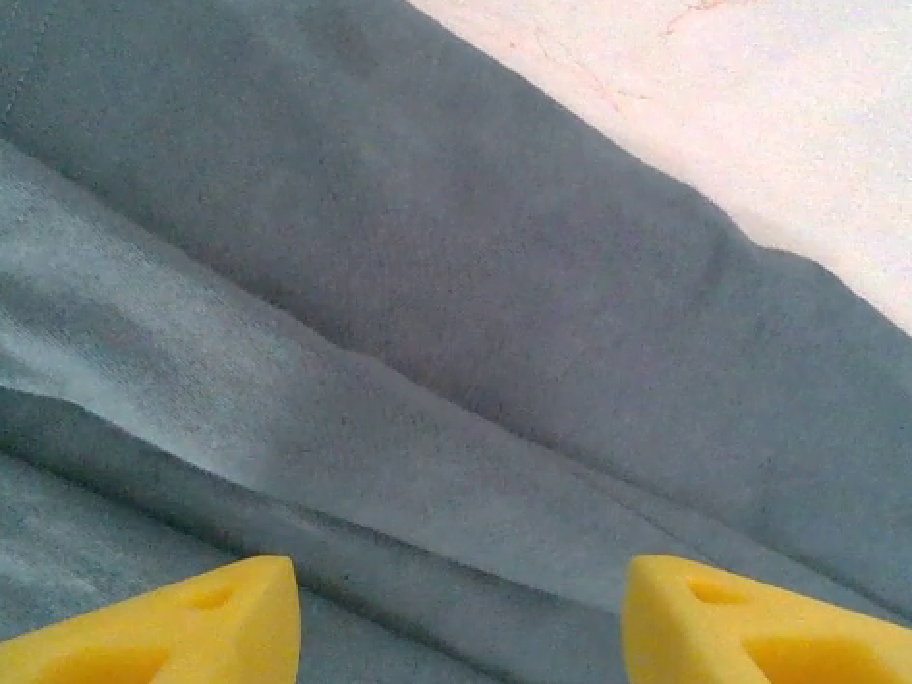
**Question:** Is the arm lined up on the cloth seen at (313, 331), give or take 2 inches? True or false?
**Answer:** True.

